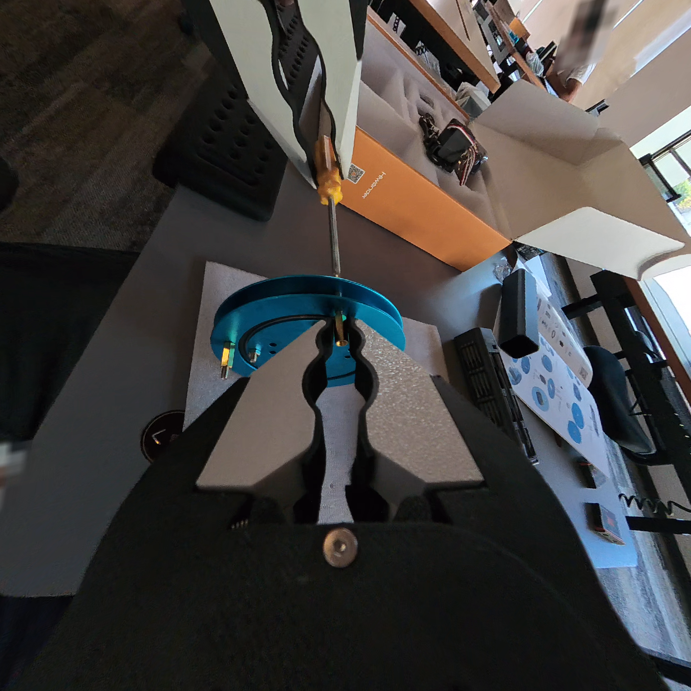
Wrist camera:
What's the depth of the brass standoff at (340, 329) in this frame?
Approx. 0.141 m.
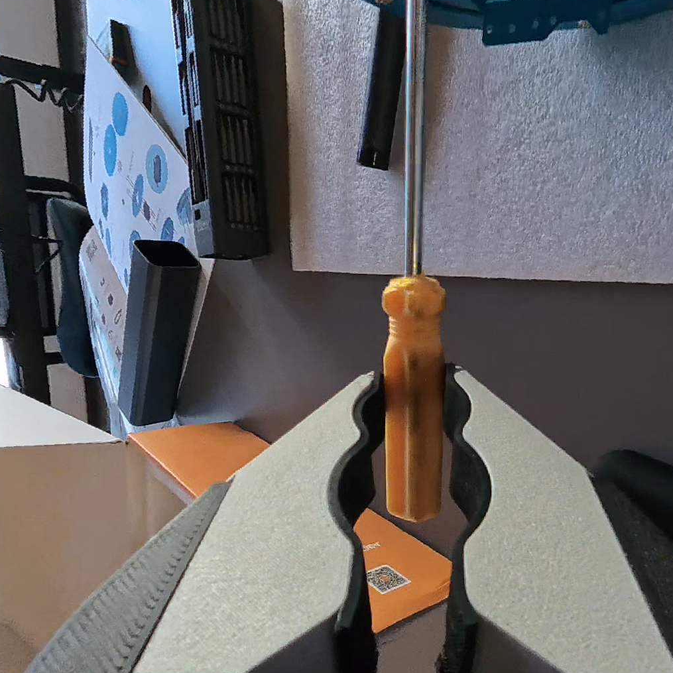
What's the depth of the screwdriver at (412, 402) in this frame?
Approx. 0.139 m.
